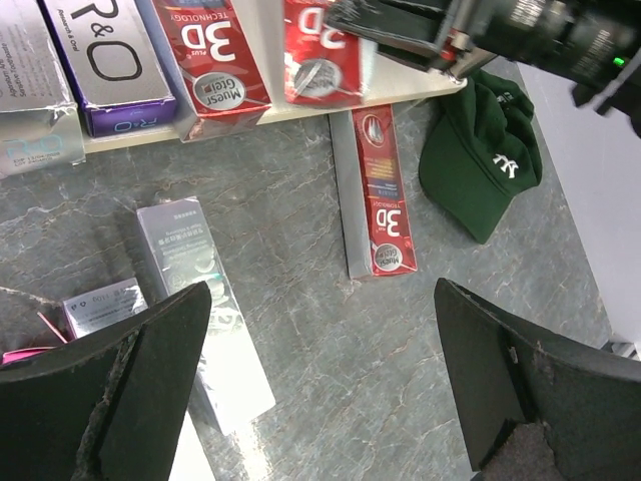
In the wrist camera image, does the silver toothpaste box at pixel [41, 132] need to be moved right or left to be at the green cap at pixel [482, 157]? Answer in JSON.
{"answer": "right"}
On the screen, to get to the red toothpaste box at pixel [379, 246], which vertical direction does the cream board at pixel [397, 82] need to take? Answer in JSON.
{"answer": "down"}
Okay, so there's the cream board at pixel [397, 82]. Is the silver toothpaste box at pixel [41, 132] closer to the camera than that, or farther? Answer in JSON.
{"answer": "closer"}
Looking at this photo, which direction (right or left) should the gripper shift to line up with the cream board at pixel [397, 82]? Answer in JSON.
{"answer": "right"}
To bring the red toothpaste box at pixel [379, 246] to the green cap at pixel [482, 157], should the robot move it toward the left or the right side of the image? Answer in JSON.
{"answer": "right"}
